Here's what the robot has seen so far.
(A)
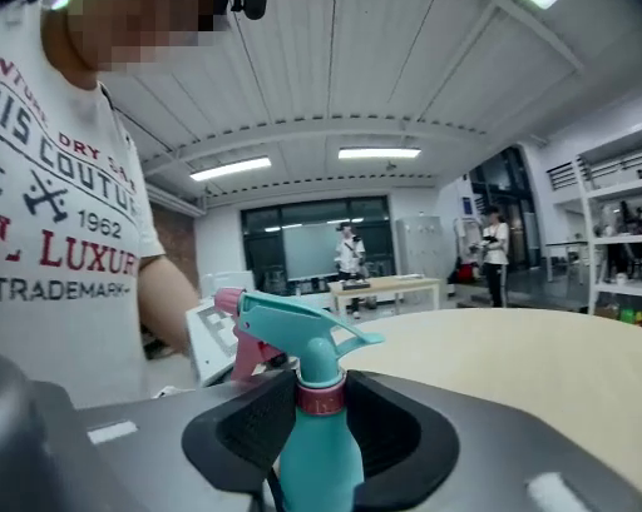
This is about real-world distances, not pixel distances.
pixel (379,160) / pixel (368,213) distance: 1.34 metres
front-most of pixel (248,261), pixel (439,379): pixel (439,379)
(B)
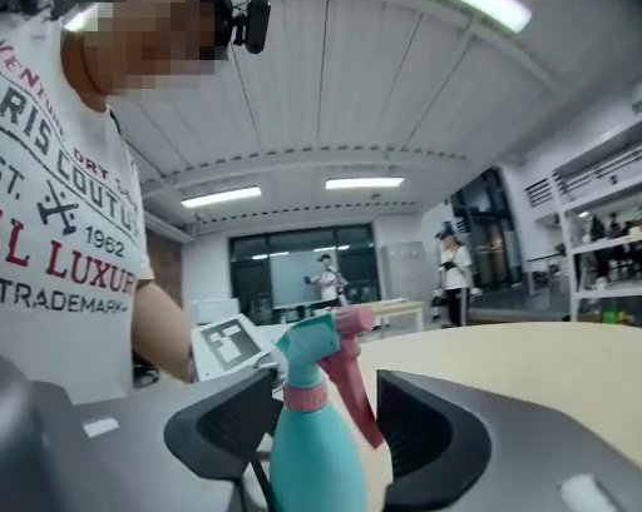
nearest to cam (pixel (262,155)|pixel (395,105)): pixel (395,105)
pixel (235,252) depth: 4.31 metres
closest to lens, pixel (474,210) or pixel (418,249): pixel (418,249)
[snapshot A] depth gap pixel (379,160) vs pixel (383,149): 0.90 metres
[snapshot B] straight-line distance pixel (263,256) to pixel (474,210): 5.99 metres
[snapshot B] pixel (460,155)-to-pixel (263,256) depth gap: 1.76 metres
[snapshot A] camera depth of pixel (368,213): 4.41 metres
